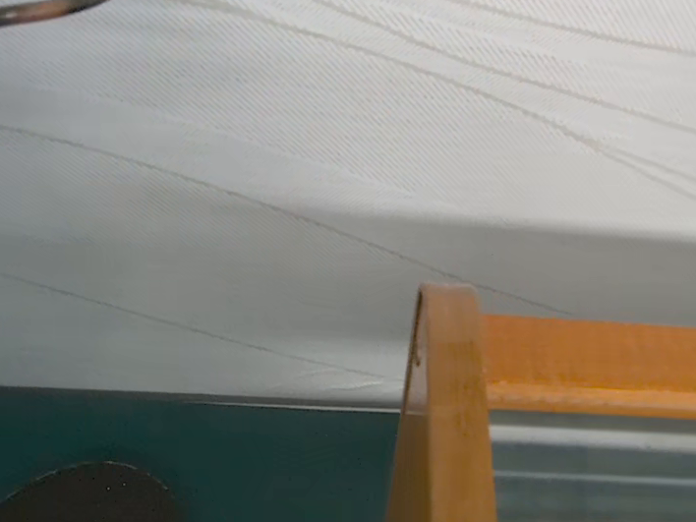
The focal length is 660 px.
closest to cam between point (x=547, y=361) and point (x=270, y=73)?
point (x=547, y=361)

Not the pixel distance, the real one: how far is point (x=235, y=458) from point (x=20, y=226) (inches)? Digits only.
7.3

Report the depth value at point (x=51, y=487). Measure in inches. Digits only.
16.5

